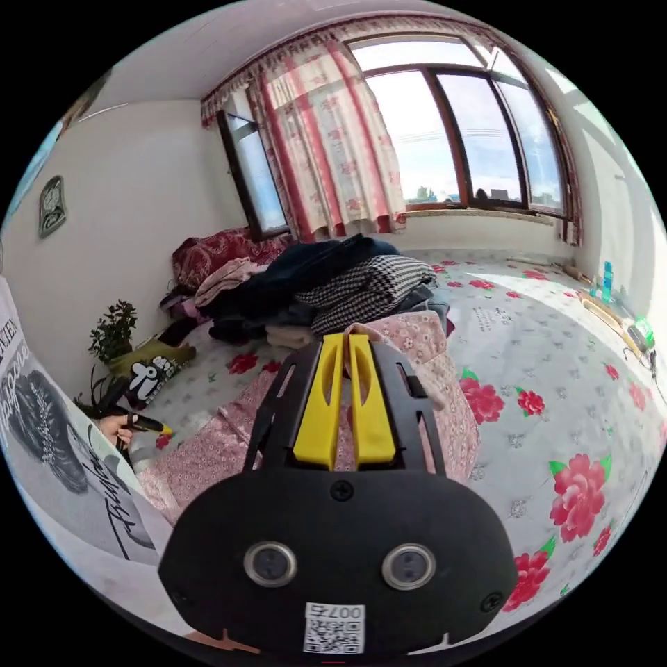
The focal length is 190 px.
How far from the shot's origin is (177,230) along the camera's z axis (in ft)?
3.817

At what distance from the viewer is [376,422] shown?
0.222ft

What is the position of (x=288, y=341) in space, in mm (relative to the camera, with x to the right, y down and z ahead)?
(-161, 8, 659)

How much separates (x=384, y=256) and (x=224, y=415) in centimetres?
54.0

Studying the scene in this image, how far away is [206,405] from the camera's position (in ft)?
1.719

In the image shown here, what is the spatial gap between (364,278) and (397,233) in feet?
4.202

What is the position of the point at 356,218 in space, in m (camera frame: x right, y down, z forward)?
(0.172, -0.961, 1.374)

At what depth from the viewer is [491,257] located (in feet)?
3.838

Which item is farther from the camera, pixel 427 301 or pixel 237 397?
pixel 237 397

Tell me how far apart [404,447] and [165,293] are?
1806 mm

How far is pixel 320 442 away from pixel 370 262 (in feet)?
1.191

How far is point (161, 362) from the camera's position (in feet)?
2.033

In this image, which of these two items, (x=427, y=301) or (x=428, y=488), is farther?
(x=427, y=301)

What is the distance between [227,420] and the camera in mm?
432

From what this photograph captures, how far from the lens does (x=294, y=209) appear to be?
4.726 feet

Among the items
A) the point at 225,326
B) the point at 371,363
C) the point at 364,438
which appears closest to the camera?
the point at 364,438

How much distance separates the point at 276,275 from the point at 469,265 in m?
1.284

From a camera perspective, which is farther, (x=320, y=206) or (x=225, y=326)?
(x=320, y=206)

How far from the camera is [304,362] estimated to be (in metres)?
0.095

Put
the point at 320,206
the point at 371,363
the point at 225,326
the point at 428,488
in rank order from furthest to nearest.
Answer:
the point at 320,206
the point at 225,326
the point at 371,363
the point at 428,488

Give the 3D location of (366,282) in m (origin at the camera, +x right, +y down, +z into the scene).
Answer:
(0.062, -0.112, 0.371)

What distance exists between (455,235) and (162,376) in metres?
2.037

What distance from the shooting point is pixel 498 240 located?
3.595 ft
